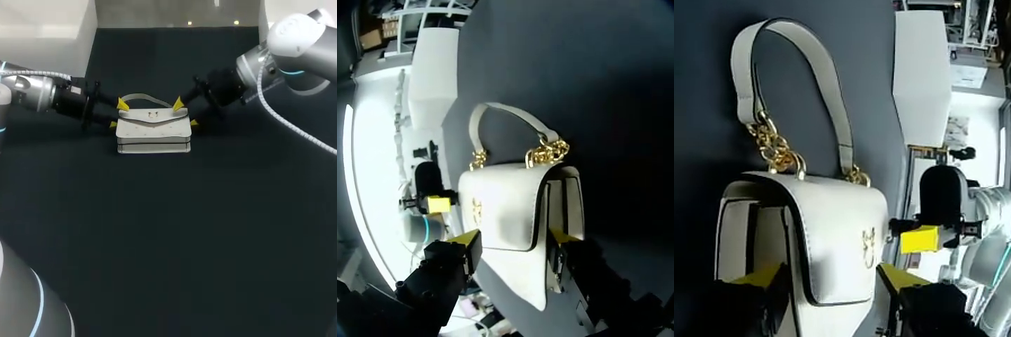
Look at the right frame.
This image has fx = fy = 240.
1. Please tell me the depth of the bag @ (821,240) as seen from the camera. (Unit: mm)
Its depth is about 108 mm.
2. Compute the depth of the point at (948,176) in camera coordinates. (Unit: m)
Somewhere near 0.310 m.
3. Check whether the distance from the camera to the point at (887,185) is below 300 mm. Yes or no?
No
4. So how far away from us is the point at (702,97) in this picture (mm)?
Around 99 mm.
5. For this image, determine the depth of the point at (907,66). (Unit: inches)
22.2 in from the camera.
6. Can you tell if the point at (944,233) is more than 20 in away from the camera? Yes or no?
No
